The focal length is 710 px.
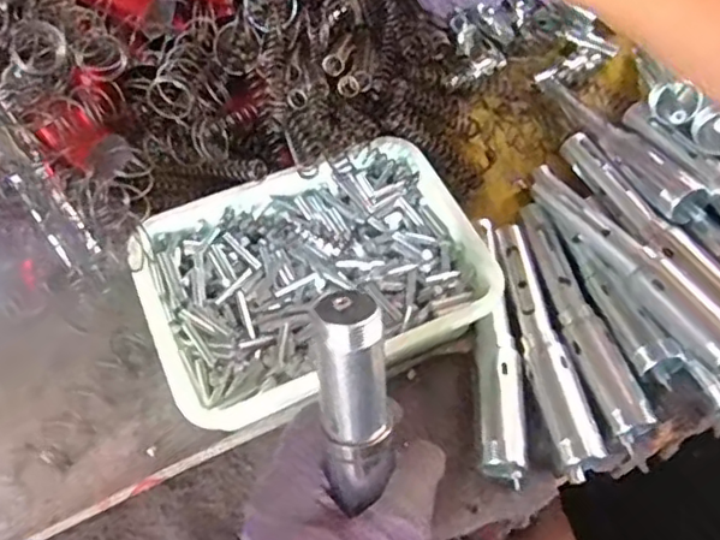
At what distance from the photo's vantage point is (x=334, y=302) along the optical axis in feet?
0.841

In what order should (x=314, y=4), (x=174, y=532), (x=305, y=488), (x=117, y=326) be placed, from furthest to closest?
(x=314, y=4)
(x=117, y=326)
(x=174, y=532)
(x=305, y=488)

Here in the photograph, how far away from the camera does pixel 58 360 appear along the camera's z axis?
377 millimetres

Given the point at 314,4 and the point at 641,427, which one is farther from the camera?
the point at 314,4

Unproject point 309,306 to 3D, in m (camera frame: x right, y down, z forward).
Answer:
(-0.028, 0.020, 0.388)

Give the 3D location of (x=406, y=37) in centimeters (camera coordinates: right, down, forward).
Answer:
(3.0, -14.7, 45.1)

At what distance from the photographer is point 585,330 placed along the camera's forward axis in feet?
1.266

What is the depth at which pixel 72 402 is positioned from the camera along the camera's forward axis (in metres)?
0.368

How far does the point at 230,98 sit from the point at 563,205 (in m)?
0.204

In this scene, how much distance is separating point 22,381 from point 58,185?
4.28 inches

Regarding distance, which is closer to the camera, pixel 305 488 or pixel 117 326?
pixel 305 488

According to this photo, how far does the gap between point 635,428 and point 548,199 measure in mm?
135

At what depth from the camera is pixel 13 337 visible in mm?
380

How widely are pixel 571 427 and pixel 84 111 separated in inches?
12.14

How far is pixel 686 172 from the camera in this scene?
0.405 m

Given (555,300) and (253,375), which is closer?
(253,375)

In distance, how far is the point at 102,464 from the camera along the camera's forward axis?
0.354 m

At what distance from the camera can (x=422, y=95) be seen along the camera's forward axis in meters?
0.435

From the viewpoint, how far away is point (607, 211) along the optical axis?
1.366ft

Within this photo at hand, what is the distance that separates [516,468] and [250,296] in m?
0.164

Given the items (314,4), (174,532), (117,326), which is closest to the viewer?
(174,532)

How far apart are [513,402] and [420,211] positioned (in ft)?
0.386

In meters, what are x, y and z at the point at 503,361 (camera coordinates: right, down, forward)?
(0.073, 0.047, 0.371)
